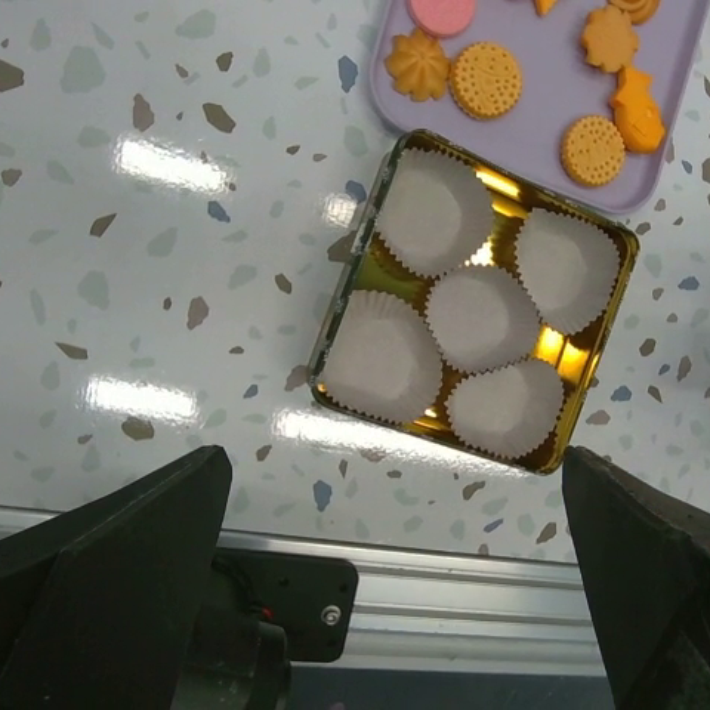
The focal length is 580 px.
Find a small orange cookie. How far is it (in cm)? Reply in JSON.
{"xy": [590, 151], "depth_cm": 40.0}
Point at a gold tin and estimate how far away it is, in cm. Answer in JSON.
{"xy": [372, 269], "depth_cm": 35.8}
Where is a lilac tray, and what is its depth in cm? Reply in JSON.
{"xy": [565, 89], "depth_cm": 39.9}
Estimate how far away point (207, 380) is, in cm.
36.1
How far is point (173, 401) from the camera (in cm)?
35.7
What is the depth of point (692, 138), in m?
0.436
